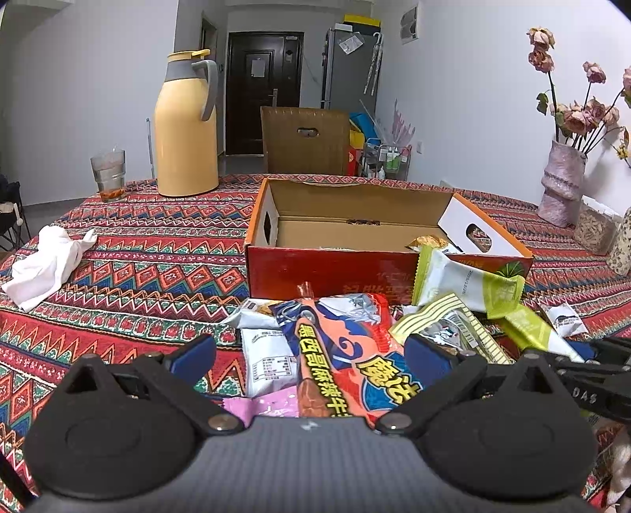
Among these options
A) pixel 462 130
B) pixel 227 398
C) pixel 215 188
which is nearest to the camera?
pixel 227 398

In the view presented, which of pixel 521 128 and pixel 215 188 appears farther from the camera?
pixel 521 128

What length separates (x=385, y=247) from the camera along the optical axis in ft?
1.369

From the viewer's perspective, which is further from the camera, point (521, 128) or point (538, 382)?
point (521, 128)

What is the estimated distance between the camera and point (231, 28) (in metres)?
3.385

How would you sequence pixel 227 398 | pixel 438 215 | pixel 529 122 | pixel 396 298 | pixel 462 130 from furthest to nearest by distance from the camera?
pixel 462 130 > pixel 529 122 > pixel 438 215 > pixel 396 298 > pixel 227 398

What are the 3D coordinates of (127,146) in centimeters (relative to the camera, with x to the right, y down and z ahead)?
(-176.9, -113.1, 228.7)

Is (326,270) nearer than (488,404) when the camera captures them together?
No

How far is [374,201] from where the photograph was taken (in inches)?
18.20

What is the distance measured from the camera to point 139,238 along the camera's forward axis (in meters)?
0.395

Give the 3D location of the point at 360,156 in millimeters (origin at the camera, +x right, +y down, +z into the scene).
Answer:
(386, -831, 2170)

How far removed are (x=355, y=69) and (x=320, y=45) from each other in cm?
186.4

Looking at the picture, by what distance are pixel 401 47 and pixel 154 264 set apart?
261.5 cm

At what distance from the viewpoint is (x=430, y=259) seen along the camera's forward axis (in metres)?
0.250

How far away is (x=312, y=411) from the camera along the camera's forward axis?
0.435 feet

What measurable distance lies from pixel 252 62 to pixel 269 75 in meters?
0.359

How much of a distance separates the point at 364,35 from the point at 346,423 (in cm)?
332.4

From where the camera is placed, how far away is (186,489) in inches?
1.43

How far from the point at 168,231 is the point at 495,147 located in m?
1.314

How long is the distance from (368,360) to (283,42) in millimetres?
4970

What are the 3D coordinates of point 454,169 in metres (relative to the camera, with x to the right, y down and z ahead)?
(0.790, -0.517, 1.425)

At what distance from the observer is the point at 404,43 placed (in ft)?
6.113

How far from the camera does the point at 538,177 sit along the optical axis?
32.05 inches
